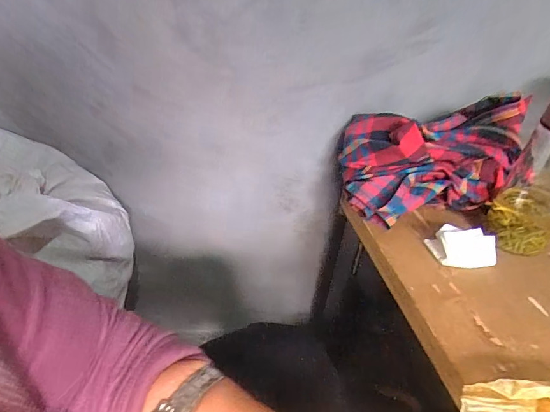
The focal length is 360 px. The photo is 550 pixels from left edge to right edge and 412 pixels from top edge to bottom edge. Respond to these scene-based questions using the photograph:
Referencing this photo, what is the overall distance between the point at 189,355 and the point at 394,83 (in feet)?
1.58

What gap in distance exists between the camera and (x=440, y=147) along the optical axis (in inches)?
19.66

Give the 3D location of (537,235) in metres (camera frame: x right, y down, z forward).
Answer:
(0.304, 0.036, 0.462)

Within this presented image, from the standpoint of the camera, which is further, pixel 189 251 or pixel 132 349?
pixel 189 251

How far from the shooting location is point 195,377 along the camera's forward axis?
0.862ft

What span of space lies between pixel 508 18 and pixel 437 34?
0.10 meters

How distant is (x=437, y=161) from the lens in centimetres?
50.4

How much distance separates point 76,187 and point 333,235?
0.46 metres

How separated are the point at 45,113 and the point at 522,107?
0.69 meters

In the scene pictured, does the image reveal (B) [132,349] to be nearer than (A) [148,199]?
Yes

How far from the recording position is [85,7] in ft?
1.51

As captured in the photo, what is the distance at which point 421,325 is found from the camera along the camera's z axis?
0.38 metres

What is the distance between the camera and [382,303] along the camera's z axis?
2.134 ft

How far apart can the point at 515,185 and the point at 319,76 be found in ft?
0.94

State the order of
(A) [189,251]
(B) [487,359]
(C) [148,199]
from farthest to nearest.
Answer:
(A) [189,251], (C) [148,199], (B) [487,359]

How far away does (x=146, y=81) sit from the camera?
1.705 ft

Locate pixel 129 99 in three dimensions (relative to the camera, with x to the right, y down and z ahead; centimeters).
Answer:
(-21.9, -16.1, 53.1)

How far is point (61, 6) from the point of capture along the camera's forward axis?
45.0 centimetres

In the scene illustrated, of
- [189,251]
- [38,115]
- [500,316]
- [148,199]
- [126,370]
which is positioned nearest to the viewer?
[126,370]

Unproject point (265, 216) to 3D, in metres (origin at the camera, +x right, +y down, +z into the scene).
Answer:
(-0.021, 0.020, 0.674)

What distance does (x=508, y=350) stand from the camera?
363 millimetres

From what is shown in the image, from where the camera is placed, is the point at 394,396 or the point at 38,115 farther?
the point at 394,396

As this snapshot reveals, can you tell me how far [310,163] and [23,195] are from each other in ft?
1.36
